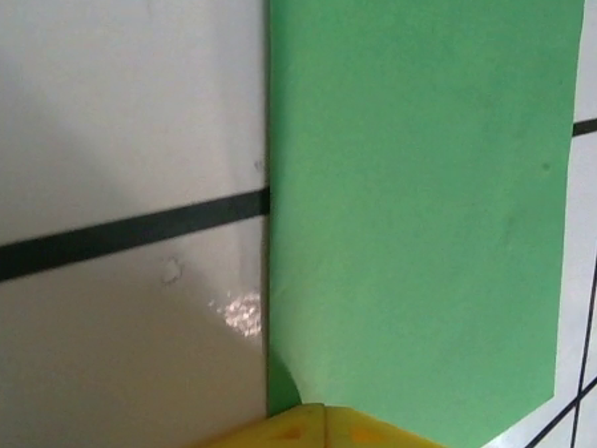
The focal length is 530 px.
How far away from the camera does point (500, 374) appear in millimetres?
139

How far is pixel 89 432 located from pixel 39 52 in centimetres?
4.5

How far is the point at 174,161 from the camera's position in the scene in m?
0.067

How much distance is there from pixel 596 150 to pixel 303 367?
119 millimetres

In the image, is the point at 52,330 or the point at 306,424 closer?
the point at 52,330

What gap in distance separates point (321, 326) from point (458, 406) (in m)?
0.058

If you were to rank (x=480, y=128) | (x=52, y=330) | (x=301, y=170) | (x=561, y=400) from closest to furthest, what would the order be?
(x=52, y=330)
(x=301, y=170)
(x=480, y=128)
(x=561, y=400)

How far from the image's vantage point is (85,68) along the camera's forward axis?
0.058m

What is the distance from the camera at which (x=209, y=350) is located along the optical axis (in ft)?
0.248

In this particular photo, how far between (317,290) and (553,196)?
3.37 inches

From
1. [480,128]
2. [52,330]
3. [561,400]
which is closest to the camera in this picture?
[52,330]

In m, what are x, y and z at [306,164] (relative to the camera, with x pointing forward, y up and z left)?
(0.081, 0.009, -0.001)

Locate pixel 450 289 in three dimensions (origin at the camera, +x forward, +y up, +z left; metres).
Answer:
(0.115, -0.014, -0.033)

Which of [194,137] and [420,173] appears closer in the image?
[194,137]

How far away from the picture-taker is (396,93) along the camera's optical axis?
3.60 inches

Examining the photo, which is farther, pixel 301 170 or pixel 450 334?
pixel 450 334

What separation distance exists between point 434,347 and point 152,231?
7.3 centimetres

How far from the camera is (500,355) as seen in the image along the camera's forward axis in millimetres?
137

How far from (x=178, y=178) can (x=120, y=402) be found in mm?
30

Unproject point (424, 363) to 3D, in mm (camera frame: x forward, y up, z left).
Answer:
(114, -31, -28)

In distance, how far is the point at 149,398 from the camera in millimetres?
70

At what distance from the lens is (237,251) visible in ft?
0.248

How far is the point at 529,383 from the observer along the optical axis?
0.505 ft
